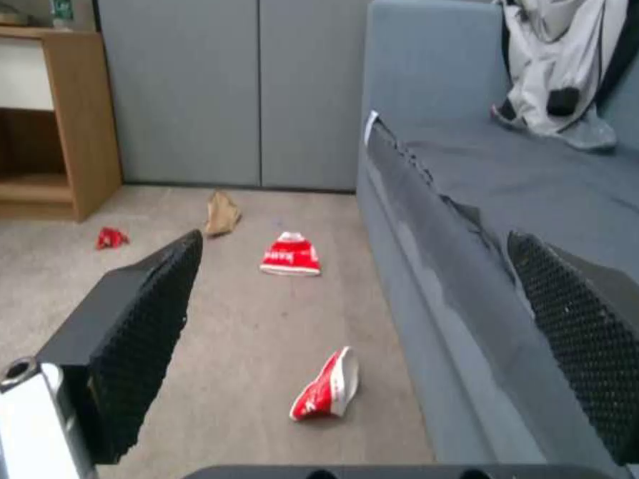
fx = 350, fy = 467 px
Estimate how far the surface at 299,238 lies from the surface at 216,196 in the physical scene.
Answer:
42.1 centimetres
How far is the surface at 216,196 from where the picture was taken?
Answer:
129.1 centimetres
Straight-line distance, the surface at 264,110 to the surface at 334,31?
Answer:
36.1 centimetres
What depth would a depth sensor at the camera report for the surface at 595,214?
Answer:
50.4 centimetres
